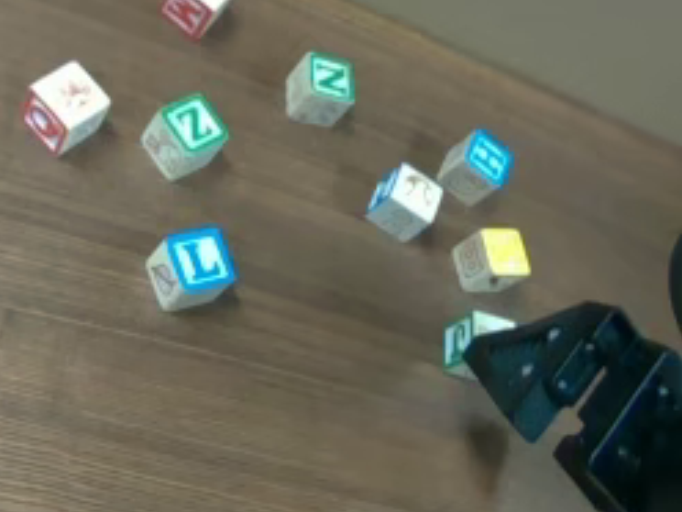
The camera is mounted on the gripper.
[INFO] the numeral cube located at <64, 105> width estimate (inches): 1.6
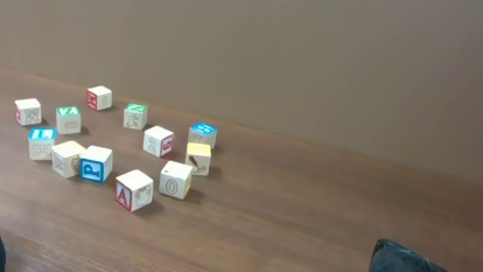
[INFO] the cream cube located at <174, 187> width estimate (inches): 1.4
